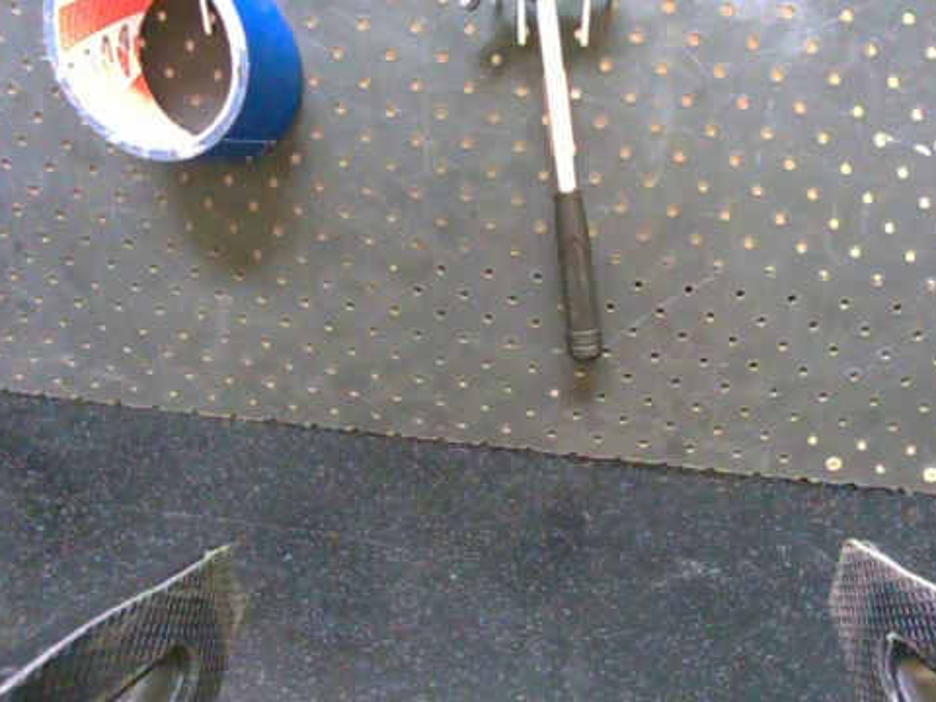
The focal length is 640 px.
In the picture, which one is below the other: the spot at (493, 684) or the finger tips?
The spot at (493, 684)
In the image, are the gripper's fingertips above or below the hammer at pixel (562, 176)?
Below
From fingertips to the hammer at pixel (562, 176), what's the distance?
Roughly 0.230 m
